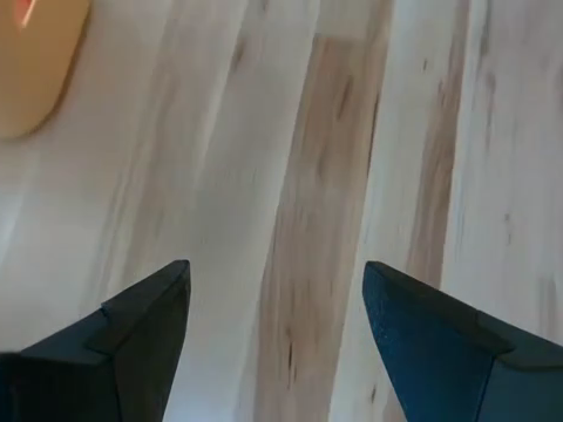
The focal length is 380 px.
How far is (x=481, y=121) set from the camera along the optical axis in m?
0.221

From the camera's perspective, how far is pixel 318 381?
0.183 metres

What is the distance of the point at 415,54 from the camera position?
0.750ft

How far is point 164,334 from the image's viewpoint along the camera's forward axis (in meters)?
0.080

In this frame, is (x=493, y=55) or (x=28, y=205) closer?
(x=28, y=205)

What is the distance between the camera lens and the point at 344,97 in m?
0.219

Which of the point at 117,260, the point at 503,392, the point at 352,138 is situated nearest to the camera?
the point at 503,392

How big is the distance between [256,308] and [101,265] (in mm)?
83

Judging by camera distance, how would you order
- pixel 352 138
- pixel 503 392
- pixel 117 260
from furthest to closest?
pixel 352 138 → pixel 117 260 → pixel 503 392

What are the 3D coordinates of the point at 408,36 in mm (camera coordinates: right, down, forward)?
(75, -103, 231)

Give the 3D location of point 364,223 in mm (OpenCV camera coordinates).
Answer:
(43, 6, 203)

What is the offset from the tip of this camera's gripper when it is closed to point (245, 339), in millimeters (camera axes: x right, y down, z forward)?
(-18, 43, 75)

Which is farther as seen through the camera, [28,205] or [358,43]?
[358,43]

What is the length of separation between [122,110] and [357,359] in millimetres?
182

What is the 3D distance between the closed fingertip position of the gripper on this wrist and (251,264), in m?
0.086

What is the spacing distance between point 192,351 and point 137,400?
0.401 feet

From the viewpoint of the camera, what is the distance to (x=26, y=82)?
0.172 metres

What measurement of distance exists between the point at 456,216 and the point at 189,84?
0.536 ft

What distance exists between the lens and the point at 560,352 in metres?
0.065

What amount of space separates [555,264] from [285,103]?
0.163m

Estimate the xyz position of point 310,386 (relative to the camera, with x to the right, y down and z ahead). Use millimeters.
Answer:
(13, 84, 182)

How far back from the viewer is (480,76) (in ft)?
0.746

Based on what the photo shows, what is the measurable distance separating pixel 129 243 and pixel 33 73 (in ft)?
0.312

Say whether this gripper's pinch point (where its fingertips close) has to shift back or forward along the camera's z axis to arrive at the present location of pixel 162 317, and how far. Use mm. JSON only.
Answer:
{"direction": "back", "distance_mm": 32}

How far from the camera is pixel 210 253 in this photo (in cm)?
19.4

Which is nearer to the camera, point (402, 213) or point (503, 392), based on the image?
point (503, 392)

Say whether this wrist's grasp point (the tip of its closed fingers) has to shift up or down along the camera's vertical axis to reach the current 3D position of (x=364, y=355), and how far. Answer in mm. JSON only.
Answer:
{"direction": "down", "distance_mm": 50}
